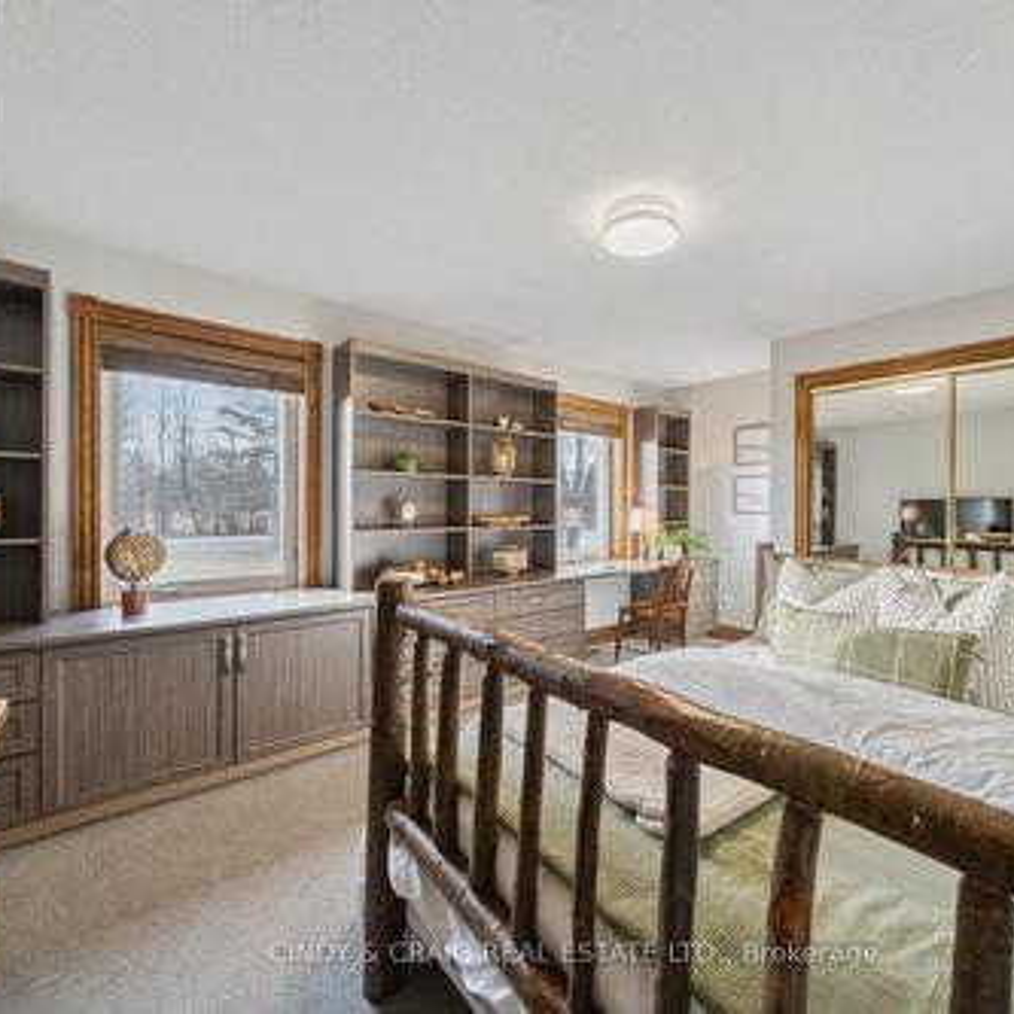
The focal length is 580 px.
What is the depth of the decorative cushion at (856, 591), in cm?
232.4
